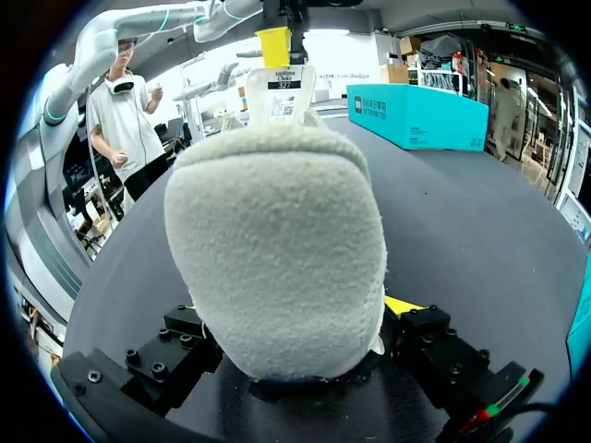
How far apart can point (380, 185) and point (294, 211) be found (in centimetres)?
22.7

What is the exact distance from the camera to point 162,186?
0.393 meters

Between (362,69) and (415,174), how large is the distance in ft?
13.684

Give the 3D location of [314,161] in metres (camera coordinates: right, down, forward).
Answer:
(0.001, -0.015, 0.043)

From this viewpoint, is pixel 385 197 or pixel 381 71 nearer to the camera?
pixel 385 197

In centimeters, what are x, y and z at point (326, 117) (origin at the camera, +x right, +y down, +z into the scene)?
(7.7, -46.6, 72.9)

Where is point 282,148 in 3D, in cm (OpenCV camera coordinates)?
(-0.6, -1.9, 4.4)

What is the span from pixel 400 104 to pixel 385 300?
0.376 meters

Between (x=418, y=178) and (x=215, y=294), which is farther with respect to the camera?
(x=418, y=178)

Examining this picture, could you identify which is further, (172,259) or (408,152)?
(408,152)

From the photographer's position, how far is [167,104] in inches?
97.53

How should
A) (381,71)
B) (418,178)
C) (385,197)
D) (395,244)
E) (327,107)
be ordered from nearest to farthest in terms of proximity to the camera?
(395,244), (385,197), (418,178), (327,107), (381,71)

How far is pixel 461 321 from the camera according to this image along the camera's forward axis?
0.308 feet

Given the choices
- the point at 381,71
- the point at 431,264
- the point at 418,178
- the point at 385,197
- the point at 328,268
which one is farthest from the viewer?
the point at 381,71

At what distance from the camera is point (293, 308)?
0.050 meters

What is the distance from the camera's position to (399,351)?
0.225 ft

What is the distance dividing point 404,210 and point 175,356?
0.737ft

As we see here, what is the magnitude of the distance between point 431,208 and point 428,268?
9.2 centimetres

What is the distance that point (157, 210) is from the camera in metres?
0.286

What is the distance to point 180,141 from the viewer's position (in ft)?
5.596

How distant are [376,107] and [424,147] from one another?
0.531ft

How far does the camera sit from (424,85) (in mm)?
2429

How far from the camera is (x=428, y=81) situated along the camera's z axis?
7.507 feet
